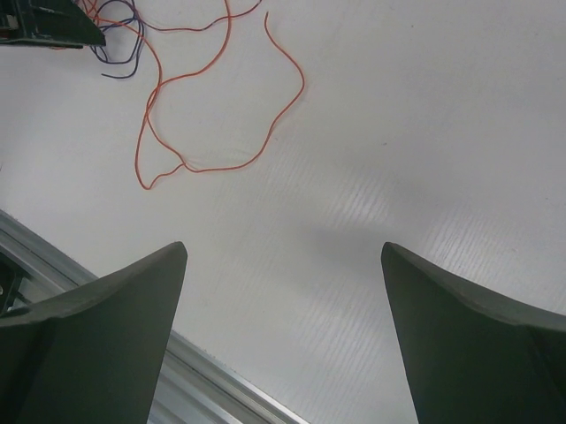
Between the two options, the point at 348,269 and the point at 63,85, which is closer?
the point at 348,269

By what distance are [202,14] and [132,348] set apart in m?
0.366

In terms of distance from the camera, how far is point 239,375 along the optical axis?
0.347m

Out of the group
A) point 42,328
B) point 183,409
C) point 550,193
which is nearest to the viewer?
point 42,328

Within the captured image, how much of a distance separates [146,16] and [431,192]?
1.171ft

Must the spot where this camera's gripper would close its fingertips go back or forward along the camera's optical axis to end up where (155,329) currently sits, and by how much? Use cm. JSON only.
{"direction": "back", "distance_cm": 3.4}

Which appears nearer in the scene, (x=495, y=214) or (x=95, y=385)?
(x=95, y=385)

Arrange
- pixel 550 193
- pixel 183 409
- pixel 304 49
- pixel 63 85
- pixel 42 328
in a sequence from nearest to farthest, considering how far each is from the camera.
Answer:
pixel 42 328
pixel 550 193
pixel 304 49
pixel 183 409
pixel 63 85

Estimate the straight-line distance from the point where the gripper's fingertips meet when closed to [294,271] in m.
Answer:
0.189

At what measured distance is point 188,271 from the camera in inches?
14.34

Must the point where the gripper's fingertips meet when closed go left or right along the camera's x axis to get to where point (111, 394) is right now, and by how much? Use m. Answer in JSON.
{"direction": "left", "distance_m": 0.044}

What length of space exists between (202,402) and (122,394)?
306 mm

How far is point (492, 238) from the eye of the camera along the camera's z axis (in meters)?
0.289

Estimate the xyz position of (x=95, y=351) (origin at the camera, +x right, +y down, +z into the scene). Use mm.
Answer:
(-45, 33, 80)

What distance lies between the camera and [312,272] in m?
0.329

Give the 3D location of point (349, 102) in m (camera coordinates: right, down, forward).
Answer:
(0.058, -0.102, 0.321)

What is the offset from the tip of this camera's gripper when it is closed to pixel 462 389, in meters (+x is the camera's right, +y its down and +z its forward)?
(0.044, 0.026, -0.066)

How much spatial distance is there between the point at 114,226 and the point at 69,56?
0.215 metres

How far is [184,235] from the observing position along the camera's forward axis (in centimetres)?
36.6

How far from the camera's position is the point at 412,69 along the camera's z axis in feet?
1.006

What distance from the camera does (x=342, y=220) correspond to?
32.2cm

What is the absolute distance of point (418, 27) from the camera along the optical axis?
306 mm

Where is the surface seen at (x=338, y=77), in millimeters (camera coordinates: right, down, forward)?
(48, -126, 324)

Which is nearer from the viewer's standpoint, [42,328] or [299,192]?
[42,328]

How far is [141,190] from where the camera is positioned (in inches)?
15.06

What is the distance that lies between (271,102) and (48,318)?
306mm

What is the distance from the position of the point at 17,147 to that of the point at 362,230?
44.1cm
